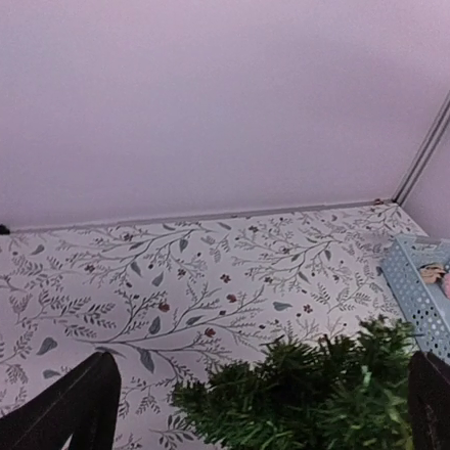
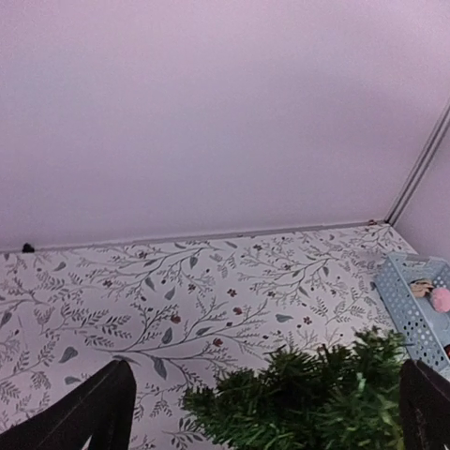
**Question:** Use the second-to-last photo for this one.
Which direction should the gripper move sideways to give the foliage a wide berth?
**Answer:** left

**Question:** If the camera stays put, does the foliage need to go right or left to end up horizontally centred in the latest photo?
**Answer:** left

